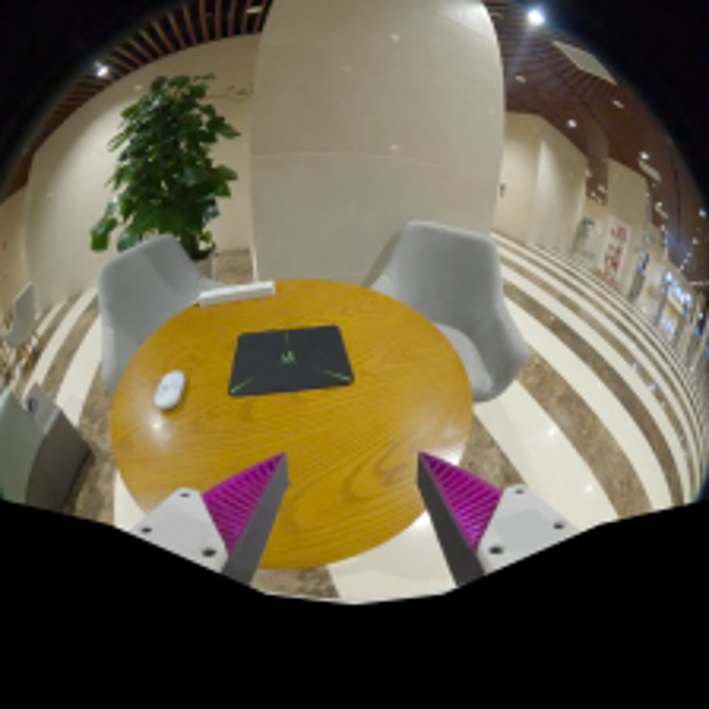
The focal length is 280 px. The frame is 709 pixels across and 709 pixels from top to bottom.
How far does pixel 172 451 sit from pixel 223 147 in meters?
3.512

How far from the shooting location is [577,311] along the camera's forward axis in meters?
2.872

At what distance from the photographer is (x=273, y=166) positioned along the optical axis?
91.0 cm

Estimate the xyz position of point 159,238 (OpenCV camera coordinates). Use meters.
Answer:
(-0.950, -0.557, 1.005)

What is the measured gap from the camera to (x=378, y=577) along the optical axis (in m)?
0.833

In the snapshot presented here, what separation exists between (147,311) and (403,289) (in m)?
1.254

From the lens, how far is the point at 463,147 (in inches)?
42.71

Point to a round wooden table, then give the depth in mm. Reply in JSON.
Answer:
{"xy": [302, 444], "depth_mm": 421}

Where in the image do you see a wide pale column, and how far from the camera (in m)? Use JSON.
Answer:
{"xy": [378, 144], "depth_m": 0.981}

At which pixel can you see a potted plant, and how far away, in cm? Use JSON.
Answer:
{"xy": [166, 166], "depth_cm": 94.7}

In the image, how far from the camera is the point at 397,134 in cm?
96.7

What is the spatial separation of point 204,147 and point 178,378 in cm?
163.1

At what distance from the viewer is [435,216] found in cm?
133.3

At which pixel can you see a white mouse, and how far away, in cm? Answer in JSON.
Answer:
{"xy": [169, 390], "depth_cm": 44.7}

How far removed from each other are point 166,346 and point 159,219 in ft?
3.652

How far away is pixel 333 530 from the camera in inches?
12.47

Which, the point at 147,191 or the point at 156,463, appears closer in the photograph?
the point at 156,463

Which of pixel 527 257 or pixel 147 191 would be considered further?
pixel 527 257

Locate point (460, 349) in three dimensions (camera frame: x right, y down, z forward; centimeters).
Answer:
(46.7, -1.7, 116.9)

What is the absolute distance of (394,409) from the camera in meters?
0.487
